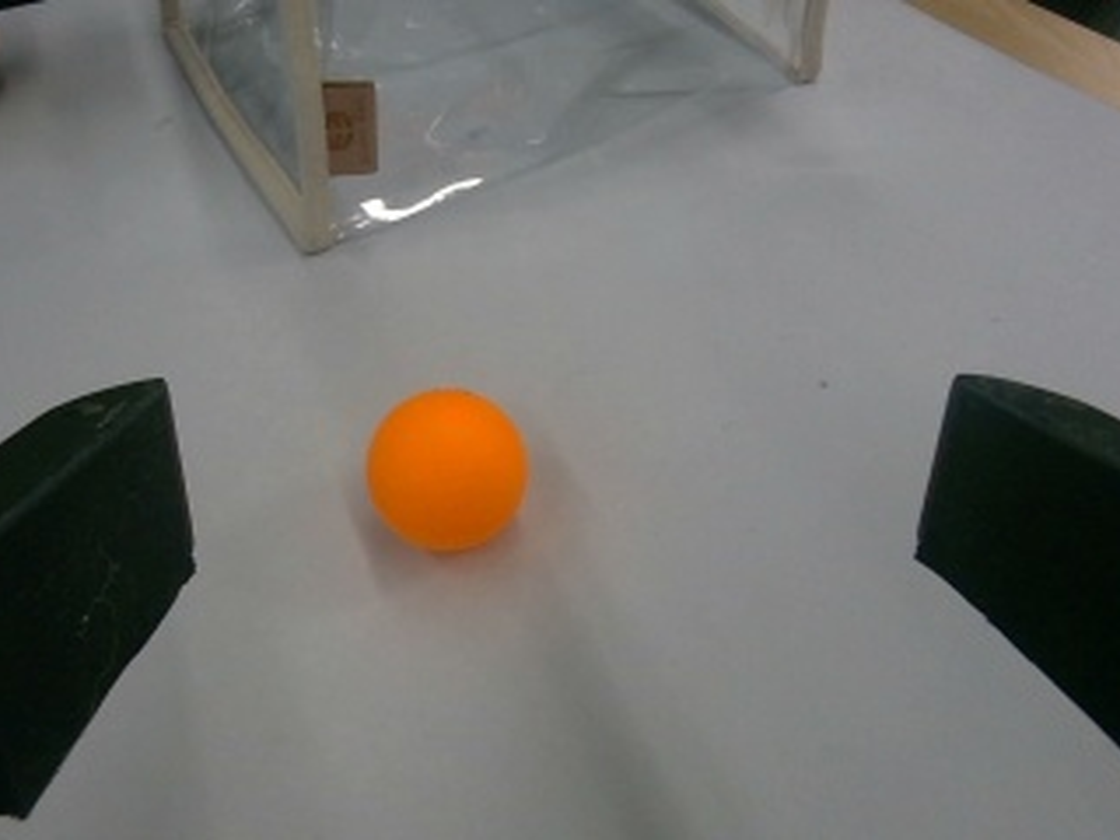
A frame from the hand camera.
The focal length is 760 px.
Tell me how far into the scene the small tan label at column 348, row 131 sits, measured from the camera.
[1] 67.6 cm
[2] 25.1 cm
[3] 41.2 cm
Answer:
[2]
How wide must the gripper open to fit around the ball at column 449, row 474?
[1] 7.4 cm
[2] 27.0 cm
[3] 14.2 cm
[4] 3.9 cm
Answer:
[4]
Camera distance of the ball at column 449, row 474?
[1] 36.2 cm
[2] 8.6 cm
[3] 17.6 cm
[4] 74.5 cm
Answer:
[3]
